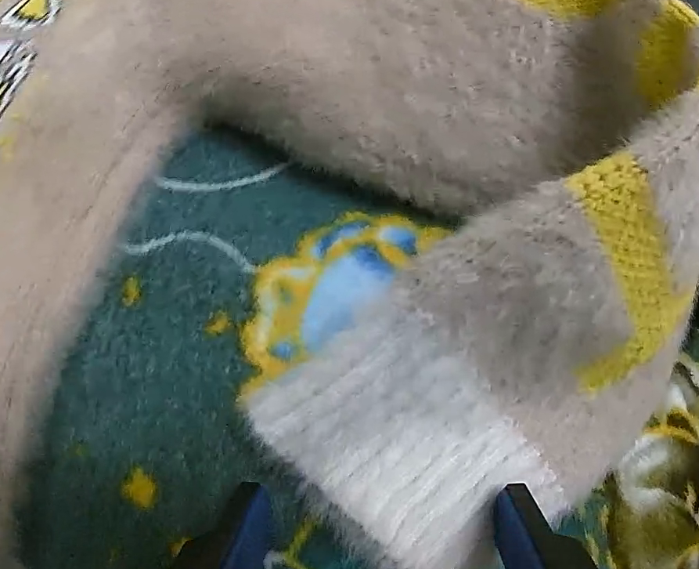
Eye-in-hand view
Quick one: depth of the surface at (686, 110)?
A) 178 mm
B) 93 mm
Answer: B
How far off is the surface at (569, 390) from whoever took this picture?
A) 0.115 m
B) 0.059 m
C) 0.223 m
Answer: A
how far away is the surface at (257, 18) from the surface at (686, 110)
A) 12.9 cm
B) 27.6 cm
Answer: A
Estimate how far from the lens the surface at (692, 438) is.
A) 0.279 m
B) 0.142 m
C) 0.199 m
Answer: B
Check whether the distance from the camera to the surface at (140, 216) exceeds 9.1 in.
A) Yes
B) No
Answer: B
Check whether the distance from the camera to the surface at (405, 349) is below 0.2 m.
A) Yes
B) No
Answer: A
